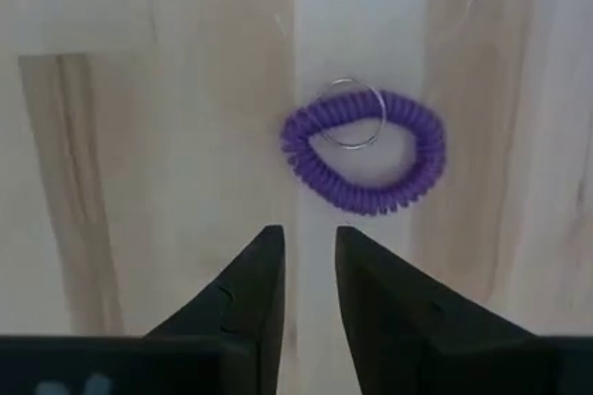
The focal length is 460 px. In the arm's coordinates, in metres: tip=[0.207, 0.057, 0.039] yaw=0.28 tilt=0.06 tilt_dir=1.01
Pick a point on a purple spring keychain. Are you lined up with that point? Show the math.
Purple spring keychain: pixel (335, 111)
Spot straight below the gripper: (293, 171)
Error right in the picture ≈ 0.014 m
Error up in the picture ≈ 0.021 m
Picture right, in the arm's axes = (cos(yaw), sin(yaw)) = (cos(0.28), sin(0.28)) = (0.961, 0.276)
Picture up, in the arm's axes = (-sin(yaw), cos(yaw)) = (-0.276, 0.961)
Move = error right × picture right + error up × picture up = 0.014 × (0.961, 0.276) + 0.021 × (-0.276, 0.961) = (0.008, 0.024) m
Goal = tip + move = (0.207, 0.057) + (0.008, 0.024) = (0.215, 0.081) m
Distance to move = √(0.008² + 0.024²) = 0.025 m
Lined up (within 0.02 m)? 0.025 ≥ 0.02, so no
